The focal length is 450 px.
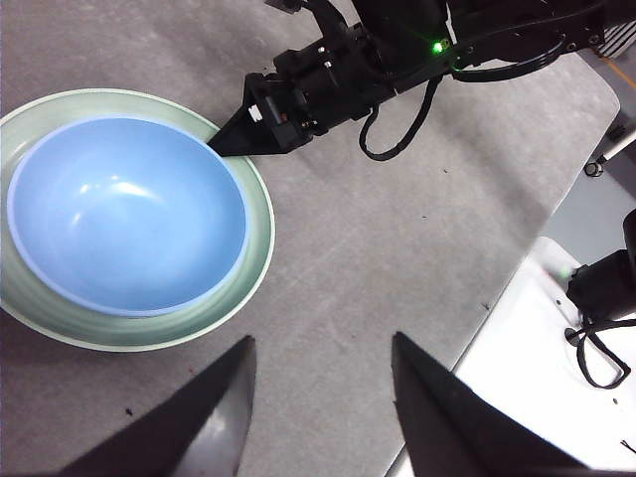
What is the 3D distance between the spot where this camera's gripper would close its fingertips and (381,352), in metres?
0.26

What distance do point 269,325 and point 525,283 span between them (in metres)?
0.29

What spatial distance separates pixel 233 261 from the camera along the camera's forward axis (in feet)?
1.06

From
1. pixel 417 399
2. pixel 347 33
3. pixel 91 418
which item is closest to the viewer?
pixel 417 399

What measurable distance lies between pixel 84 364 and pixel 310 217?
0.691 feet

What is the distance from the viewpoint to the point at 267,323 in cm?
34.8

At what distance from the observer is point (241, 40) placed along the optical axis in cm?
48.3

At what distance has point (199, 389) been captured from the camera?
9.1 cm

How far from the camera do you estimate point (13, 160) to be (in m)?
0.29

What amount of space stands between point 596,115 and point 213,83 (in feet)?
2.10

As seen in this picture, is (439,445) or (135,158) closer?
(439,445)

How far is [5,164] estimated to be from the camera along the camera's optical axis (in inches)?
11.22

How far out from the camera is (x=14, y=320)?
28.1 centimetres

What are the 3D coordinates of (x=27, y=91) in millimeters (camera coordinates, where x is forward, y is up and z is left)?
(356, 116, 234)

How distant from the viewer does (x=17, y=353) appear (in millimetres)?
272

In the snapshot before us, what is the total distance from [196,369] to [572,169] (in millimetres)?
574

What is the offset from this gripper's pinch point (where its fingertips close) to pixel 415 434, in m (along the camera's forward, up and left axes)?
(-0.024, -0.013, -0.019)

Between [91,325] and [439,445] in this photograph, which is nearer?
[439,445]

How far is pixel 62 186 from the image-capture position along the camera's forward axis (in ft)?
0.99

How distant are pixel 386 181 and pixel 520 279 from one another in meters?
0.18

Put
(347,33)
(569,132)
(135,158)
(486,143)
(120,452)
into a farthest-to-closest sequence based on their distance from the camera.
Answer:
(569,132), (486,143), (135,158), (347,33), (120,452)

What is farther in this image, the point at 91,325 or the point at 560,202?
the point at 560,202

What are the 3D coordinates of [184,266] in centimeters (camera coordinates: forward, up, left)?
(33.6, -2.1, 10.5)

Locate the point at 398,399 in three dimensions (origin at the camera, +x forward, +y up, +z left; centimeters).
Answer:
(11.2, -4.0, -1.8)

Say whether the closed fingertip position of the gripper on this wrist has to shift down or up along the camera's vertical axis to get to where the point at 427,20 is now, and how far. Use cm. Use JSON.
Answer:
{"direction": "up", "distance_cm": 16.4}

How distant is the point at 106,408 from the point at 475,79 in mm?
319

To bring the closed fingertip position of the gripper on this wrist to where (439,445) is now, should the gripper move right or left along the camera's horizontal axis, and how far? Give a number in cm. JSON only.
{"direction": "right", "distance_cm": 2.0}
